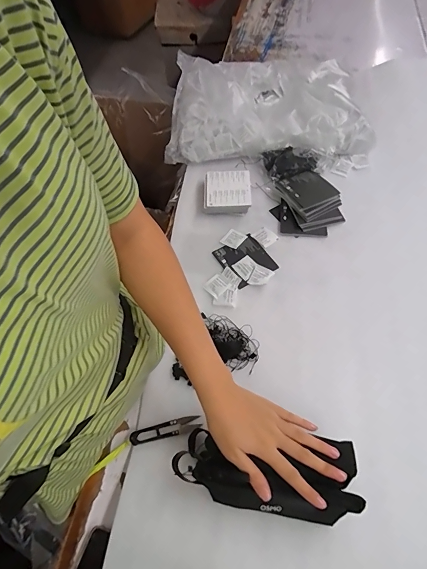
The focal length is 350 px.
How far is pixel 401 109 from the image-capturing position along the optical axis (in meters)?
0.89

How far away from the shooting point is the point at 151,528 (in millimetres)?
448

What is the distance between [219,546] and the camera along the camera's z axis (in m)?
0.43

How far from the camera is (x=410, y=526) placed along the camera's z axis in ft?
1.54

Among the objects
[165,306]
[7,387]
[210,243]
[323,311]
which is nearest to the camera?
[7,387]

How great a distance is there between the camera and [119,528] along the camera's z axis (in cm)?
44.5

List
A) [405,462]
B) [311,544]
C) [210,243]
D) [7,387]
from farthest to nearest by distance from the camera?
[210,243]
[405,462]
[311,544]
[7,387]

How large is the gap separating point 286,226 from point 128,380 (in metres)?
0.44

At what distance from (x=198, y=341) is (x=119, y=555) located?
0.911 feet

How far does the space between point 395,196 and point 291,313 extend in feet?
1.39

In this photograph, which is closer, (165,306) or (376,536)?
(165,306)

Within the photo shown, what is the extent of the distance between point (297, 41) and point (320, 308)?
985 mm

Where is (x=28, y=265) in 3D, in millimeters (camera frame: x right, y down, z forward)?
(-118, -12, 226)

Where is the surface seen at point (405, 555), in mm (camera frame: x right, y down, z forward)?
(248, 350, 456)

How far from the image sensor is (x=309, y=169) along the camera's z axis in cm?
75.2

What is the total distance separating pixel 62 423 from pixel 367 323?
486mm

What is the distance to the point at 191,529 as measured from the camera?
1.469 feet

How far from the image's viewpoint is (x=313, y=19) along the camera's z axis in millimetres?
1245

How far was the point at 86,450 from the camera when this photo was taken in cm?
42.2

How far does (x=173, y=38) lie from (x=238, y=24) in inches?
37.37

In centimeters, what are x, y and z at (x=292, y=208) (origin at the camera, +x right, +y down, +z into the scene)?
(15.9, -15.4, 71.1)

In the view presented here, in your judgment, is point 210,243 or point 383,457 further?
point 210,243

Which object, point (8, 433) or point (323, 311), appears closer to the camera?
point (8, 433)
